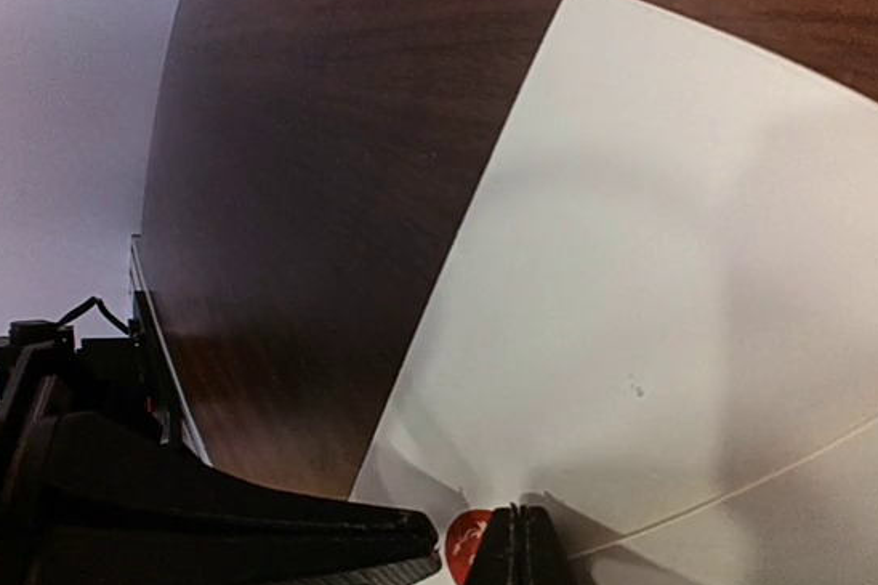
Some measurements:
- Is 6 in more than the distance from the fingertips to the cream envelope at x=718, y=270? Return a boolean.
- True
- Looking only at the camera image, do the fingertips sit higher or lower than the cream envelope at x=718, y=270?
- The fingertips are lower in the camera image.
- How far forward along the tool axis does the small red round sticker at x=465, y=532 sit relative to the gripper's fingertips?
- The small red round sticker at x=465, y=532: 0.4 in.
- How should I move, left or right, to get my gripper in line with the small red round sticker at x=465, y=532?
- It's left for the small red round sticker at x=465, y=532.
